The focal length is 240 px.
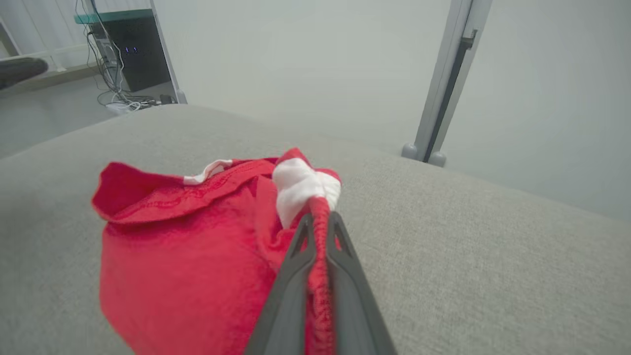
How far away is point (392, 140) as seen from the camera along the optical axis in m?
0.668

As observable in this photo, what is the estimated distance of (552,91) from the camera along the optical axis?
440 mm

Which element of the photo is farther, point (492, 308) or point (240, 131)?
point (240, 131)

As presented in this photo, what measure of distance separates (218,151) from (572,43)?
61.7 cm

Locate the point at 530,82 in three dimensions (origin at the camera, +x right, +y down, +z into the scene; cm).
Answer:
(41.6, -22.1, 45.1)

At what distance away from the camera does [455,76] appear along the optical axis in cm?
52.3

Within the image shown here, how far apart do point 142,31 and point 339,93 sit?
6.196ft

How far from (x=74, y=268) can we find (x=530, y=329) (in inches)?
13.36

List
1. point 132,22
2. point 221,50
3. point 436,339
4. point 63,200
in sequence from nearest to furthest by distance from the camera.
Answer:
1. point 436,339
2. point 63,200
3. point 221,50
4. point 132,22

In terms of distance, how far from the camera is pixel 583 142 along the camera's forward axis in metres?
0.451

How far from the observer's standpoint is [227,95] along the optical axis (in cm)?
90.5

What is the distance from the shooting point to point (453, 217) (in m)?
0.236

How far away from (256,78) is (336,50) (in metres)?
0.305

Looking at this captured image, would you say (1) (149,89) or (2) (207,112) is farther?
(1) (149,89)

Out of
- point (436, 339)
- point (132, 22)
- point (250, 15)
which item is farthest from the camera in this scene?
point (132, 22)

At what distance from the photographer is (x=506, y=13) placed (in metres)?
0.419

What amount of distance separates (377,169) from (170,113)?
1.430 feet

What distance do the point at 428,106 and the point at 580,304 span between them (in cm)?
51.5

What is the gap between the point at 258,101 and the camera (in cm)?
84.6

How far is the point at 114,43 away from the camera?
5.084 ft

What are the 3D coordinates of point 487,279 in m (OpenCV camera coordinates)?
(0.131, 0.063, 0.181)

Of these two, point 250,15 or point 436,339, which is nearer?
point 436,339

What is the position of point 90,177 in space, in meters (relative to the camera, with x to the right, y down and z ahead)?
(-0.272, -0.023, 0.288)
